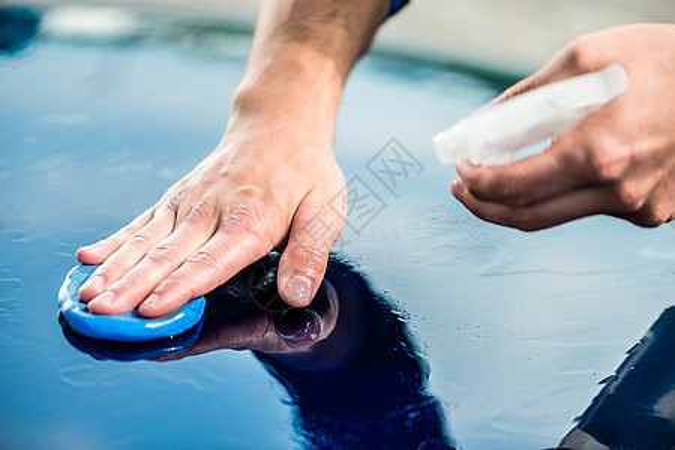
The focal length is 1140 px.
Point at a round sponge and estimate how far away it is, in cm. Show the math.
Position in the image: (122, 321)
Edges: (59, 303), (195, 324)
Size in the image = √((195 − 59)² + (324 − 303)²) = 138 px
Actual size ≈ 8.5 cm
Distance from the camera = focal length × actual size / size in the image = 1140 × 8.5 / 138 = 70.2 cm
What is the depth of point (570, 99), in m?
0.610
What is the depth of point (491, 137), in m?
0.621
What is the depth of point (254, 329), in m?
0.723
